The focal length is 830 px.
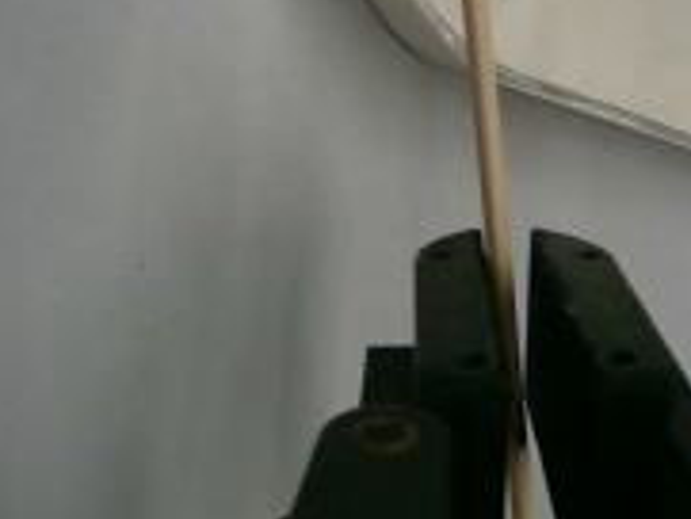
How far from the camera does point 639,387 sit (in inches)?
2.77

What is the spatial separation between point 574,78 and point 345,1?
0.053 meters

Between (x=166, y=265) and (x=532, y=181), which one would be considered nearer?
(x=166, y=265)

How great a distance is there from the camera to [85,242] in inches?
4.56

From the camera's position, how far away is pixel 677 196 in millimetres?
188

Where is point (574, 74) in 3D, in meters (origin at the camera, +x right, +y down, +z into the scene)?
(0.047, -0.038, 0.165)

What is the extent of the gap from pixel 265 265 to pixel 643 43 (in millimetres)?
104

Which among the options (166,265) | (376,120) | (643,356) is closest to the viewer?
(643,356)

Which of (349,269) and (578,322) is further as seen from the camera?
(349,269)

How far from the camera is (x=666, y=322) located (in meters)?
0.182

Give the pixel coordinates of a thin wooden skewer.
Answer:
[479, 20]

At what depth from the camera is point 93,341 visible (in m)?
0.115

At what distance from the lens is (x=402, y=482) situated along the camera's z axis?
62 millimetres

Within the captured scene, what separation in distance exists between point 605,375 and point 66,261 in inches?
2.92

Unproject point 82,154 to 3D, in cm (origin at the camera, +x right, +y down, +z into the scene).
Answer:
(-3.5, -1.4, 11.6)

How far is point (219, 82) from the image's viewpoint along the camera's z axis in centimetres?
12.7

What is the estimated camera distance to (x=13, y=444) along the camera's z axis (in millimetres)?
109

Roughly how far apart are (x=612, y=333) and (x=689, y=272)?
4.91 inches
